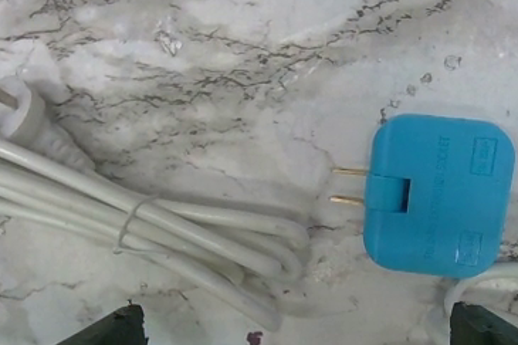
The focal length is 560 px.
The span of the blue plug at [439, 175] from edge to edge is 0.057 metres.
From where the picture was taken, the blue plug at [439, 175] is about 0.223 metres away.
